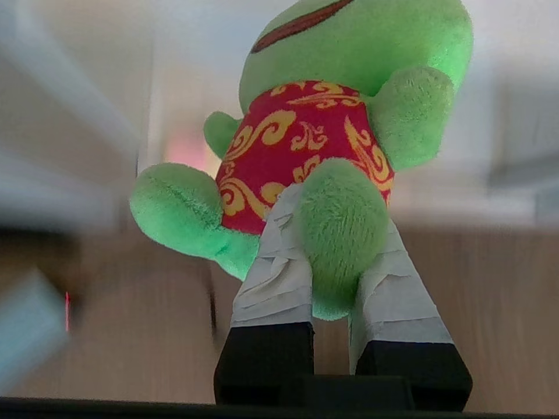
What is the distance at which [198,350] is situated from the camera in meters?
0.781

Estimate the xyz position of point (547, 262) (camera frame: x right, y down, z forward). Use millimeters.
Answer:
(666, 133, 919)

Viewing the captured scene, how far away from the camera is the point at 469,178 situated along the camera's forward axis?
0.845 m

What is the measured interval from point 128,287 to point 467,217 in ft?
2.458

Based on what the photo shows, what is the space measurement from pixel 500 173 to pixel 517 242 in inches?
7.86

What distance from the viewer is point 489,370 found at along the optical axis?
0.866 m

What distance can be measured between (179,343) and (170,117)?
45.6 cm

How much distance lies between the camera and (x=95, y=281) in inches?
30.23

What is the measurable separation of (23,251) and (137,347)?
293 millimetres

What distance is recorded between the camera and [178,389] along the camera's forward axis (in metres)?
0.769

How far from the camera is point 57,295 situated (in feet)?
2.452

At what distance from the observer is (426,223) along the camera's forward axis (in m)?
0.878

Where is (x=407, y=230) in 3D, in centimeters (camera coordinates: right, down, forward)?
(29.9, 5.0, 88.0)

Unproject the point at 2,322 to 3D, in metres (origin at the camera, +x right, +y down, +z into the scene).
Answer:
(-0.497, 0.203, 0.684)

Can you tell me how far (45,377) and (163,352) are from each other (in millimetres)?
224

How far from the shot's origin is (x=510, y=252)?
90.9cm

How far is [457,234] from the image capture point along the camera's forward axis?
89.5 centimetres

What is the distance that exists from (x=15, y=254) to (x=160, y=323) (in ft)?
1.022
